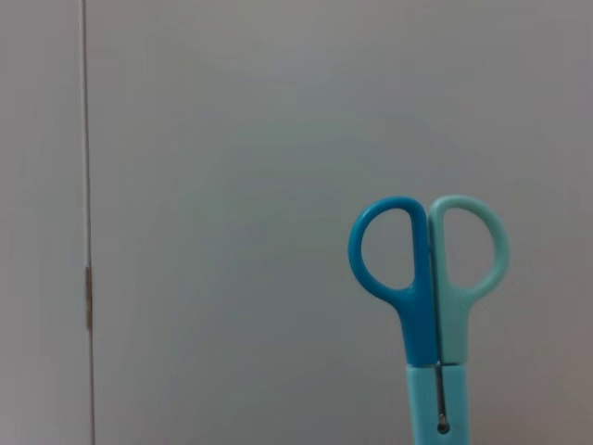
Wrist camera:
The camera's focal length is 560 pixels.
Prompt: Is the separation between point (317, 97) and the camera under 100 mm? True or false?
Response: false

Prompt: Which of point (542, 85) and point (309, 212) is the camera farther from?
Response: point (309, 212)

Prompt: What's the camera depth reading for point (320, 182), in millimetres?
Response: 308 mm

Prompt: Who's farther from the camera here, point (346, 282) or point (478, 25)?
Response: point (346, 282)

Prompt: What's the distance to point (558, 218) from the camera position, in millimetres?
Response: 251 mm

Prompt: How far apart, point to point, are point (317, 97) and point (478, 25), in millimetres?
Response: 88 mm

